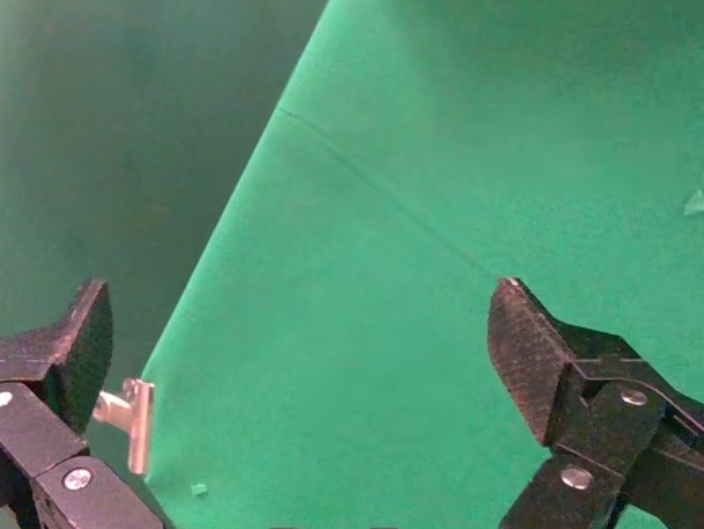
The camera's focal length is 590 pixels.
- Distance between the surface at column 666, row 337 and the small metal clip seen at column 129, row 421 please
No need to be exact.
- Straight-line distance, the surface at column 666, row 337 to the small metal clip seen at column 129, row 421: 357 mm.
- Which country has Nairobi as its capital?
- Kenya
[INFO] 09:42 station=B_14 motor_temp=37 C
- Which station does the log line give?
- B_14
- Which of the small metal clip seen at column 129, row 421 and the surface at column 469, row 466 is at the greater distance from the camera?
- Between the surface at column 469, row 466 and the small metal clip seen at column 129, row 421, the one that lies farther from the camera is the small metal clip seen at column 129, row 421.
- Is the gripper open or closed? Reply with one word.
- Open
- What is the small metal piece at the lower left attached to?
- The edge of the green cloth
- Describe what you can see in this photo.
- A bright green surface with a faint crease fills most of the view, with a darker green area to the left of its slanted edge. A small metal clip sits on that edge at the lower left, and a couple of tiny pale scraps lie on the green. Two dark gripper fingers reach in from the lower corners.
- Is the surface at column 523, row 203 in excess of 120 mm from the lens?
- yes
